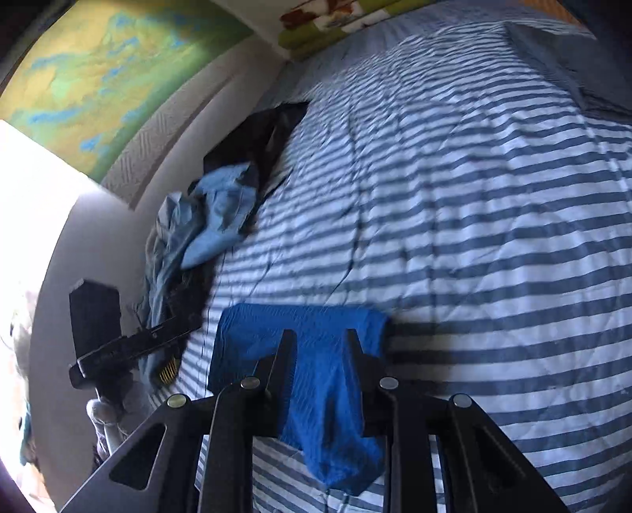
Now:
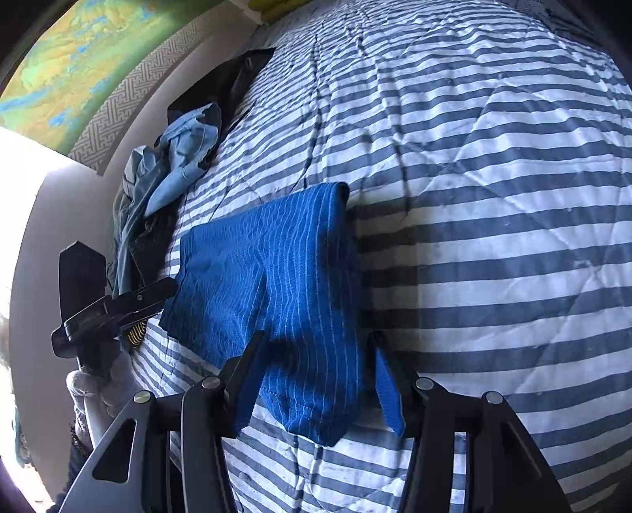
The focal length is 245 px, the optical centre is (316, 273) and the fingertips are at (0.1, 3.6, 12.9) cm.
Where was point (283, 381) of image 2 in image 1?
[325, 454]
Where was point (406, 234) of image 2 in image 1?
[428, 354]
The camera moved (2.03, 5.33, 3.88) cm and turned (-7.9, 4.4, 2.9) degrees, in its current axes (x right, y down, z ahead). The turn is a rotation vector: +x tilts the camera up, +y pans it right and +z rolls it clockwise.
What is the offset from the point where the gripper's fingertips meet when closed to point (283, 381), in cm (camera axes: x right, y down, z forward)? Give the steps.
Match in image 1: (325, 454)
Lens distortion: too large to triangulate
Depth ≈ 11.5 cm
Right of the camera ≈ -1.7 cm
Down from the camera ≈ 5.5 cm
Offset = (right, down, depth) − fingertips = (-1.7, 5.5, 11.5) − (0.1, 3.6, 12.9) = (-1.8, 1.9, -1.4) cm
If I closed now, would that point be between the fingertips? maybe
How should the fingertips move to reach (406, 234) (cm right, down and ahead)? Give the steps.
Match in image 1: (428, 354)
Lens distortion: too large to triangulate
Depth ≈ 12.5 cm
Right of the camera ≈ 4.9 cm
Down from the camera ≈ -2.1 cm
Offset = (right, down, depth) − fingertips = (4.9, -2.1, 12.5) − (0.1, 3.6, 12.9) = (4.8, -5.7, -0.4) cm
If I closed now, would that point be between the fingertips? no
